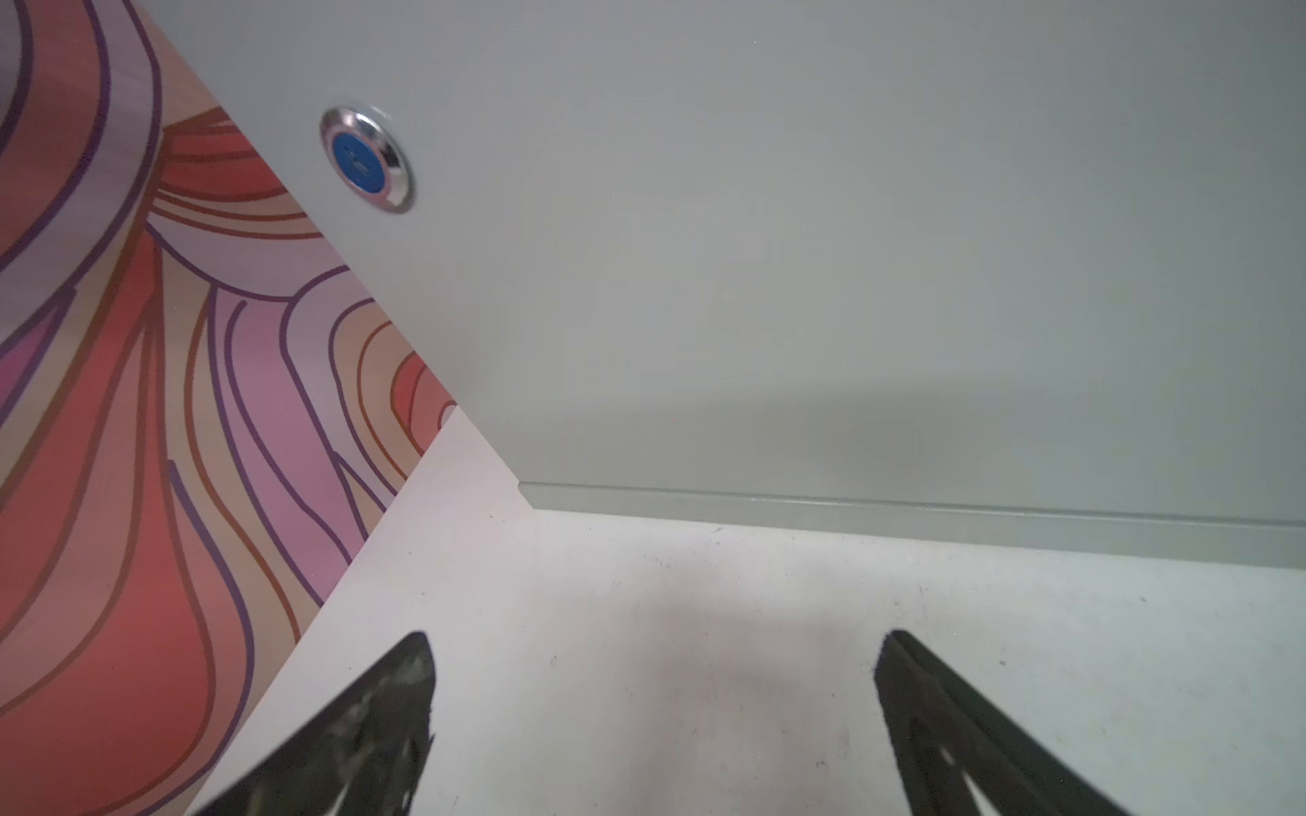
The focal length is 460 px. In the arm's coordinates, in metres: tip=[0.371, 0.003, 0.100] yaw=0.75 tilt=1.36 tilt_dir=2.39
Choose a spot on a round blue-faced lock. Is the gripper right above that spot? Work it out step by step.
Round blue-faced lock: pixel (366, 158)
Where the gripper would land: (735, 786)
Offset right in the picture ~ -0.060 m
Offset up in the picture ~ 0.103 m
Picture right, in the arm's axes = (cos(yaw), sin(yaw)) = (cos(0.75), sin(0.75)) = (0.732, 0.682)
Picture up, in the arm's axes = (-sin(yaw), cos(yaw)) = (-0.682, 0.732)
Move = offset right * picture right + offset up * picture up = -0.060 * (0.732, 0.682) + 0.103 * (-0.682, 0.732) = (-0.114, 0.034) m
Goal = tip + move = (0.371, 0.003) + (-0.114, 0.034) = (0.257, 0.037) m
Distance to move = sqrt((-0.114)**2 + 0.034**2) = 0.119 m
Lined up (within 0.02 m)? 0.119 >= 0.02, so no
